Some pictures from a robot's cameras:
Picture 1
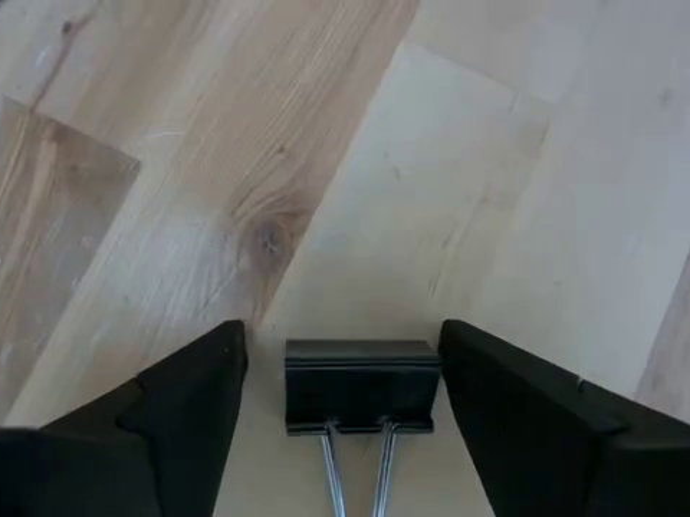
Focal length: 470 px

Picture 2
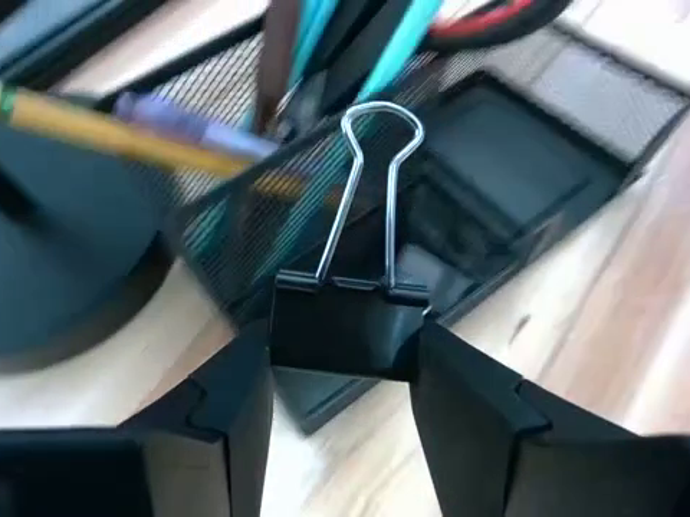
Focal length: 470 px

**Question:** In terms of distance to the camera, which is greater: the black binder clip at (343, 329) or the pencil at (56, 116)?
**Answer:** the pencil

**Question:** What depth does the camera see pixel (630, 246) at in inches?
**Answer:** around 9 inches

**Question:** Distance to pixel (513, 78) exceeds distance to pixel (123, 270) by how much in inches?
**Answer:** around 4 inches

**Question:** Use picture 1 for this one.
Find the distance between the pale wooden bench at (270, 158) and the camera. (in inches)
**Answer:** around 4 inches

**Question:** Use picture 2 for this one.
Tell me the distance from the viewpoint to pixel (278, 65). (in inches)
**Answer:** around 5 inches

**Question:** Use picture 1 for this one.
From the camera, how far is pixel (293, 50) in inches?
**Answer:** around 4 inches

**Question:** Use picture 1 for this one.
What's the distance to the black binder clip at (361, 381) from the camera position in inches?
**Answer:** around 4 inches

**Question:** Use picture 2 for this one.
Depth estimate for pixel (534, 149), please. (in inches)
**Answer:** around 10 inches

